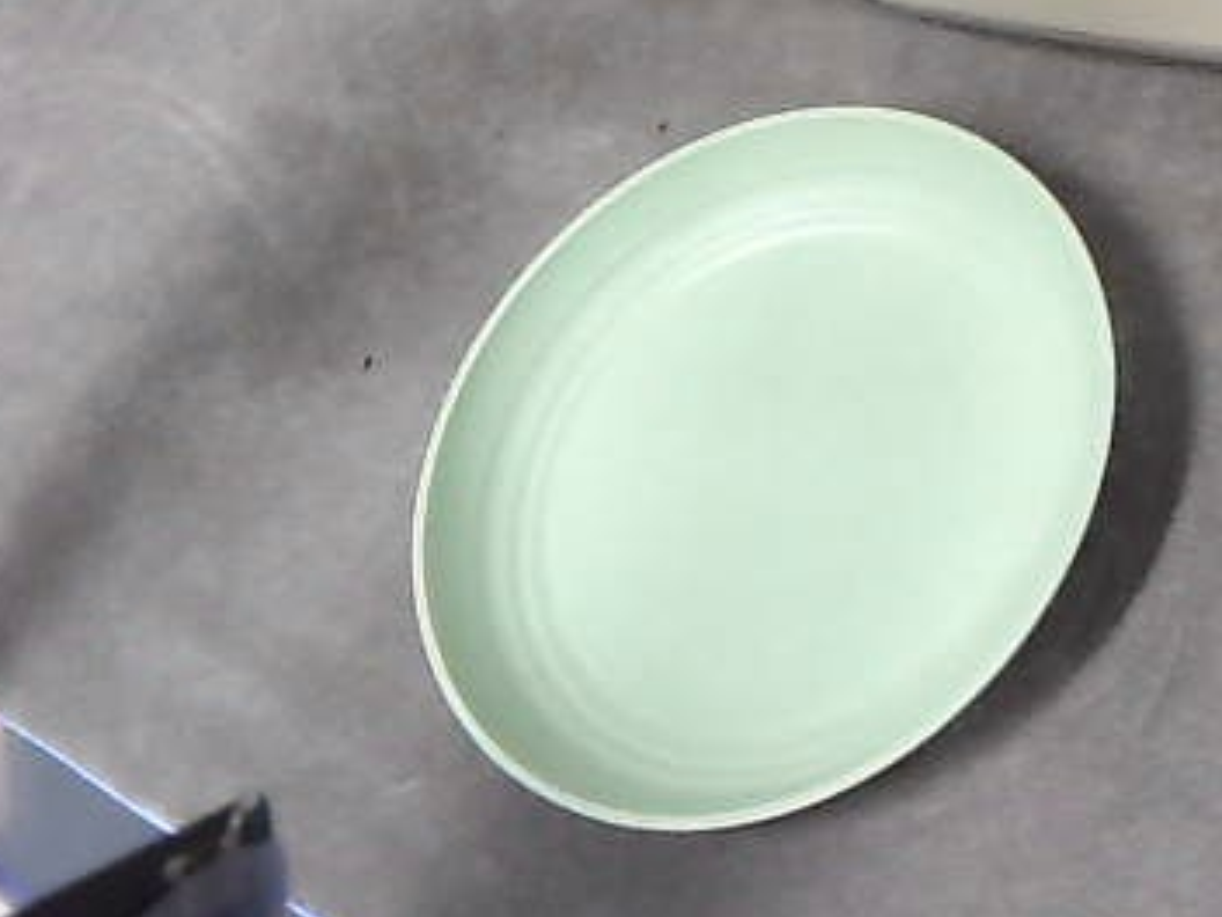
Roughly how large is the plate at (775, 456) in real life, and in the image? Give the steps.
Physical span ≈ 19.6 cm
Opposite edges: (494, 763), (1033, 178)
Span in the image = √((1033 - 494)² + (763 - 178)²) = 795 px
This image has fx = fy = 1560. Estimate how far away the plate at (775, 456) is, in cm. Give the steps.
Depth = focal length × physical span / span in the image = 1560 × 19.6 / 795 = 38.5 cm
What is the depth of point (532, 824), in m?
0.406
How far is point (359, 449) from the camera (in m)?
0.488
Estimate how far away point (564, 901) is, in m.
0.393
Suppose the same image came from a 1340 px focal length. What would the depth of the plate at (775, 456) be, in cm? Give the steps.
Depth = focal length × physical span / span in the image = 1340 × 19.6 / 795 = 33.0 cm
